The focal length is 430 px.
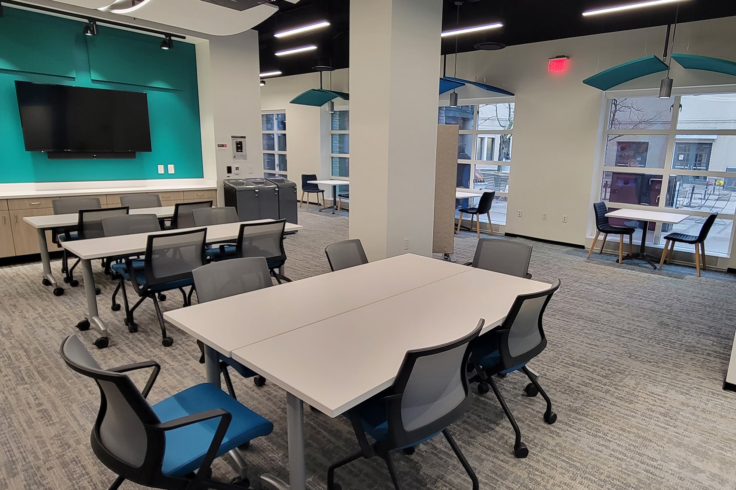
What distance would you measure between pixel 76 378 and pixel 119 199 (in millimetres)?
3969

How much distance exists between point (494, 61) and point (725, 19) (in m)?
3.40

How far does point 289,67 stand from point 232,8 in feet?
23.6

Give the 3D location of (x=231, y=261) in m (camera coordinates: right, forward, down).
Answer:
(-0.90, 2.82, 0.11)

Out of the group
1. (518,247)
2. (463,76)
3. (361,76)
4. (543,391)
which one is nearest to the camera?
(543,391)

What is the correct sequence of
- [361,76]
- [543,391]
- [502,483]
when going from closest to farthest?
[502,483] → [543,391] → [361,76]

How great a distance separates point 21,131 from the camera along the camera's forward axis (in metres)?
6.03

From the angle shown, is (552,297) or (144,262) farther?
(552,297)

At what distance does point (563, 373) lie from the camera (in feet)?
11.0

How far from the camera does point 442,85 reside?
8109 mm

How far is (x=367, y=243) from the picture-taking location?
4.76m

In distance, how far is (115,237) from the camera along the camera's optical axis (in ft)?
13.6

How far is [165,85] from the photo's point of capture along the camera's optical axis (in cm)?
723

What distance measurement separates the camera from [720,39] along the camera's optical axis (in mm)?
5953

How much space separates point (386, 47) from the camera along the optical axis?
165 inches

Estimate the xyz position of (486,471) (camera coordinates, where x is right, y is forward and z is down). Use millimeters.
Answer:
(633, 2293, 1216)

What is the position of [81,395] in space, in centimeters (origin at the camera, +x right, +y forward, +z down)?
(-194, 290, 102)

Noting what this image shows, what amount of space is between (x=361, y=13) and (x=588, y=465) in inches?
168

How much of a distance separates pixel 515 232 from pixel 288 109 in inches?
284

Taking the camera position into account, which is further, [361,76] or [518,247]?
[361,76]

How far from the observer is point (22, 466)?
2252mm

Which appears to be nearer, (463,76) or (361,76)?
(361,76)

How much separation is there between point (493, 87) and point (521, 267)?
5.47 meters
